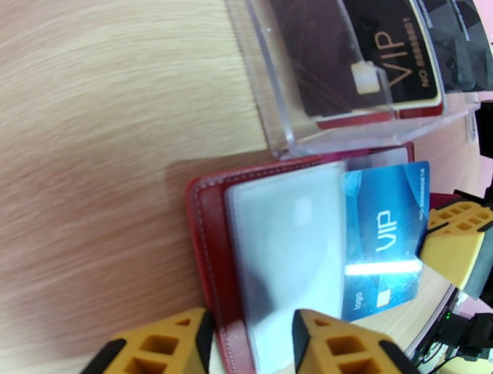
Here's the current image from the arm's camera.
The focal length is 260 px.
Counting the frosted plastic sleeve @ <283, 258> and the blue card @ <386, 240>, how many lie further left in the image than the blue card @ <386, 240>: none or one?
One
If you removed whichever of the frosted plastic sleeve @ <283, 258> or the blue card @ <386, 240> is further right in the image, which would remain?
The frosted plastic sleeve
